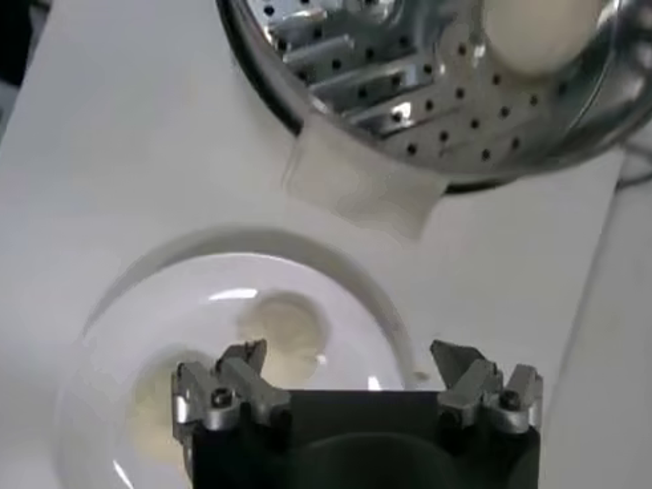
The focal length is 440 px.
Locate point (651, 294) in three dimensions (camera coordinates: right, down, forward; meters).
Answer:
(0.354, 0.054, 0.465)

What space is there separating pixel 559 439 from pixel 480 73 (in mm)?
386

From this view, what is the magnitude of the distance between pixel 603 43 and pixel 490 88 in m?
0.089

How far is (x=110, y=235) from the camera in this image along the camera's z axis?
0.390 meters

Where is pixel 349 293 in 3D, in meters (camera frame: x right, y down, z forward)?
(0.022, 0.045, 0.404)

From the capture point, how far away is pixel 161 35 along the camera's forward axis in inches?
15.69

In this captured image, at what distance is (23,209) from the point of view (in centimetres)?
38.1

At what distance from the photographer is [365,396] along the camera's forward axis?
0.159m

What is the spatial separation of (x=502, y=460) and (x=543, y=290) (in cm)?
36.3

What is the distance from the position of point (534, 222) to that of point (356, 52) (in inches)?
10.97

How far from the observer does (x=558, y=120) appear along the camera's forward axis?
294mm

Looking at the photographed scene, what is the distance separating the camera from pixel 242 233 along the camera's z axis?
40.6 centimetres

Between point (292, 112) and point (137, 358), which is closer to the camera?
point (292, 112)

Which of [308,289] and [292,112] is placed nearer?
[292,112]

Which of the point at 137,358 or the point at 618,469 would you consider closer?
the point at 137,358

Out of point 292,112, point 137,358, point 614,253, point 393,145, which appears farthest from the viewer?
point 614,253

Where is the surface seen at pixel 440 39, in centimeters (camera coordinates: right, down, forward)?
(7.5, -13.5, 28.4)

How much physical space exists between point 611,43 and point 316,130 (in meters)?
0.232

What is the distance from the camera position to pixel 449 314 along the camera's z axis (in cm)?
43.5

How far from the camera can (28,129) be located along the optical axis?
38.3 cm

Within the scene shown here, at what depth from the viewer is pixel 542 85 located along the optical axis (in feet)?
0.971

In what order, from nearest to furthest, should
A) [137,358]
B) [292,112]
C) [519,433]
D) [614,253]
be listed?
[519,433] < [292,112] < [137,358] < [614,253]

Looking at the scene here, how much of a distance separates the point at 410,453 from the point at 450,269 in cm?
32.5
